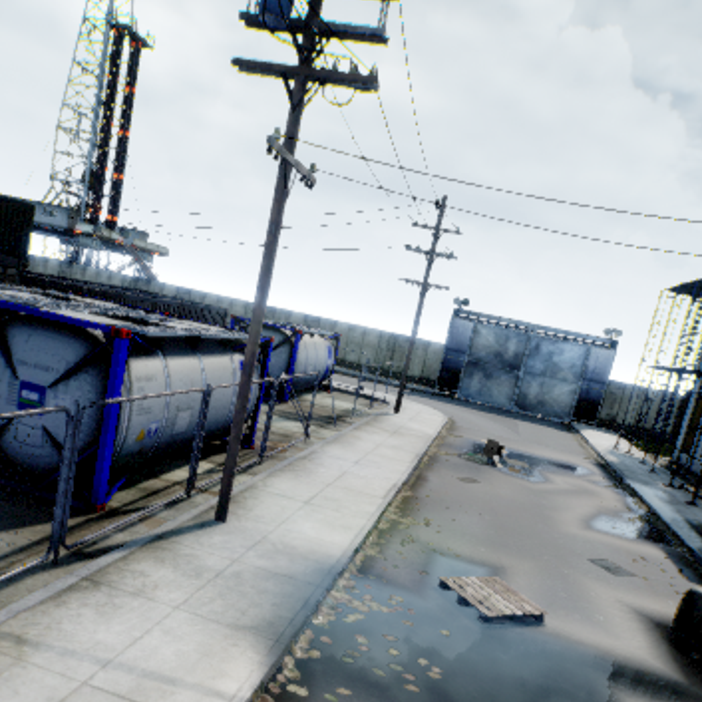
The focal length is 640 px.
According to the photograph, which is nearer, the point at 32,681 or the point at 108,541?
the point at 32,681

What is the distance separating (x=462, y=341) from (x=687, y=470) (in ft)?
61.9

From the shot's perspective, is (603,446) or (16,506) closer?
(16,506)

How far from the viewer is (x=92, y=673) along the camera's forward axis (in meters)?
5.93

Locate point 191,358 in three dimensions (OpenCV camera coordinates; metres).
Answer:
(-3.24, 0.24, 12.93)

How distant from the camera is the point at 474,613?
31.9ft

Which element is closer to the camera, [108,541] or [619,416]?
[108,541]

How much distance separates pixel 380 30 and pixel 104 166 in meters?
59.7

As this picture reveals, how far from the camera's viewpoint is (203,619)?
7417 millimetres

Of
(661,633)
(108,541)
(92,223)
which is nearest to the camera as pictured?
(108,541)

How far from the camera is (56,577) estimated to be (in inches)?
303

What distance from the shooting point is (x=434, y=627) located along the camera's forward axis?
893 cm

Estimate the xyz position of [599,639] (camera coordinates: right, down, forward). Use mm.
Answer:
(3967, 4642, 9725)

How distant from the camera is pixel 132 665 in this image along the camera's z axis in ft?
20.3

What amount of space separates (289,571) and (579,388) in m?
39.7

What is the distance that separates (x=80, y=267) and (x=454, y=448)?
41096 millimetres

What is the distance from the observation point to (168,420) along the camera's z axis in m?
11.9

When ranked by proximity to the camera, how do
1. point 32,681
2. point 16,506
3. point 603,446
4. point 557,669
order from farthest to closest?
point 603,446, point 16,506, point 557,669, point 32,681

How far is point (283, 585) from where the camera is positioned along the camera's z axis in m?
8.82

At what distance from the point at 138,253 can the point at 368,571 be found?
6403 cm

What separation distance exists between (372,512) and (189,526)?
14.4 ft

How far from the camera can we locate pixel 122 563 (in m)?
8.45

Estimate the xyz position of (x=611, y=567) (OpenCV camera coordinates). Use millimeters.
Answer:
(5735, 4839, 13627)
